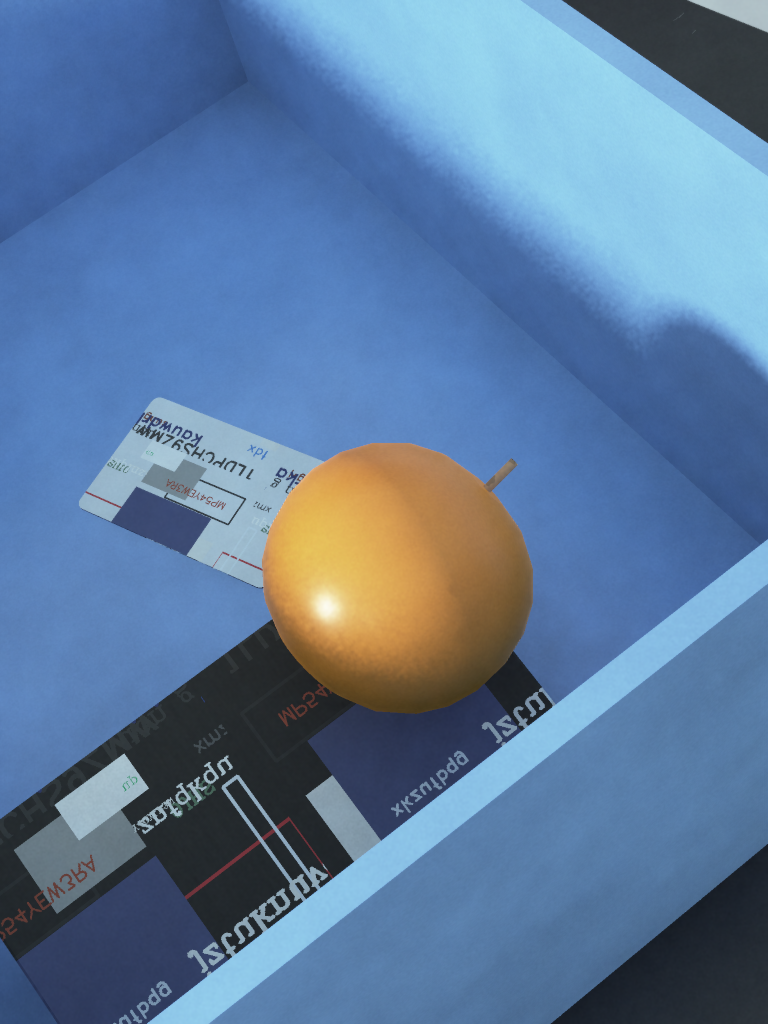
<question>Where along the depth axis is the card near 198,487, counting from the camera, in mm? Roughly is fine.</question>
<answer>Relative to the camera, the card near 198,487 sits at a depth of 521 millimetres.</answer>
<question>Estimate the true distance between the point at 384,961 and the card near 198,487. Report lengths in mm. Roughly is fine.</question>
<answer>The actual distance between the point at 384,961 and the card near 198,487 is close to 264 millimetres.</answer>
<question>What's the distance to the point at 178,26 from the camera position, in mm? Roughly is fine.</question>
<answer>From where the picture was taken, the point at 178,26 is about 592 millimetres away.</answer>
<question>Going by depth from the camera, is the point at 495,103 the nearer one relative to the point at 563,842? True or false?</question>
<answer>false</answer>
